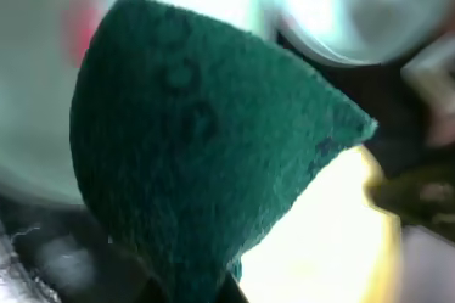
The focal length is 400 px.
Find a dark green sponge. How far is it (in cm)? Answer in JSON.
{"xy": [198, 140], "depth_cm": 7.8}
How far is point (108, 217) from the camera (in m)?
0.086
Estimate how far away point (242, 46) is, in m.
0.081
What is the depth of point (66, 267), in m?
0.206
